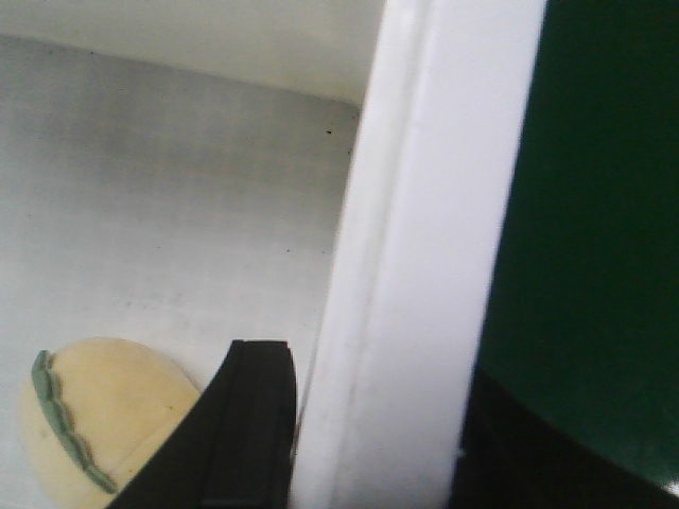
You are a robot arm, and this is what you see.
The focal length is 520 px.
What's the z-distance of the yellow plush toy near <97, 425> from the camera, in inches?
8.6 inches.
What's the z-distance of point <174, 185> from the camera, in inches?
11.1 inches.
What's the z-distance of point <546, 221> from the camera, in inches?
11.5 inches.
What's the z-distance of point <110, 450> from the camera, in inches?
8.3 inches.
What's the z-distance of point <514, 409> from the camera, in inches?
3.4 inches.
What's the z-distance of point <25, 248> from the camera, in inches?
11.0 inches.
